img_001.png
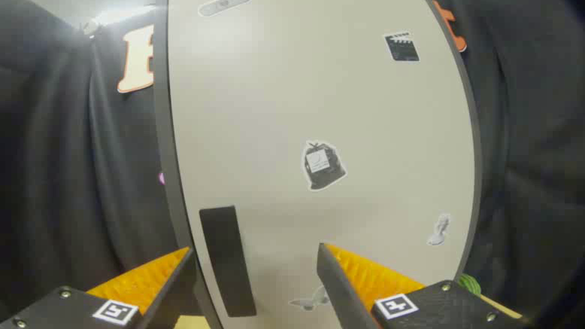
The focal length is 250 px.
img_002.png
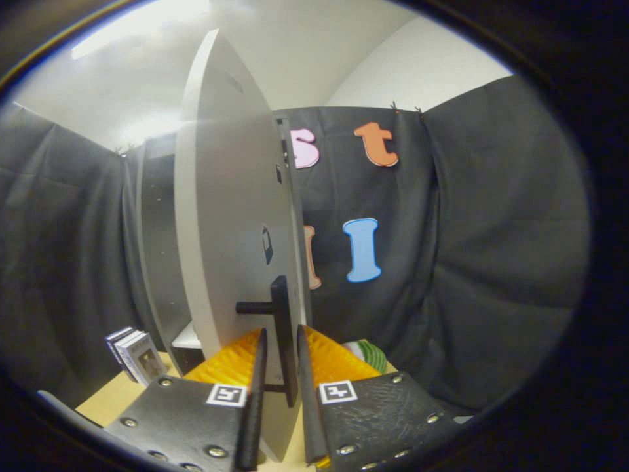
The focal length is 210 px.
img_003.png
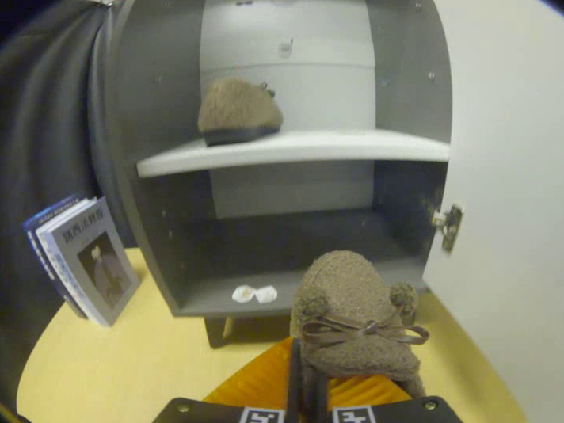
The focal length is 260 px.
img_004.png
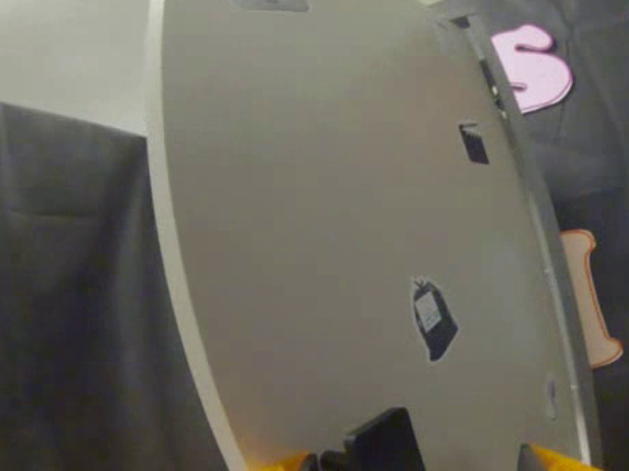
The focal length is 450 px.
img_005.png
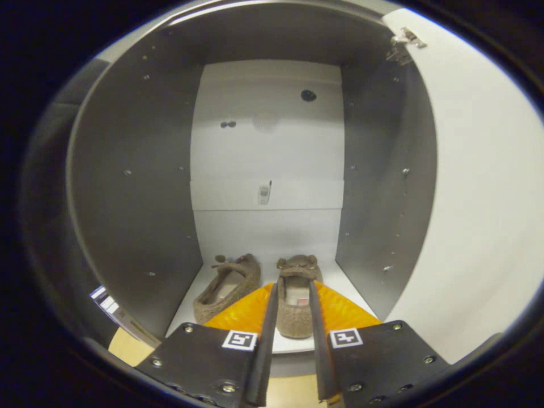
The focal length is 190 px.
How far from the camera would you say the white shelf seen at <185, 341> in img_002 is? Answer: 410 mm.
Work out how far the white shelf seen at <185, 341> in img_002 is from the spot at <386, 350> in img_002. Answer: 964 mm.
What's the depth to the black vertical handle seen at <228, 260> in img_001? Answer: 209 mm.
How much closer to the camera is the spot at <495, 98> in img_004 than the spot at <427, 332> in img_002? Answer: 472 mm.
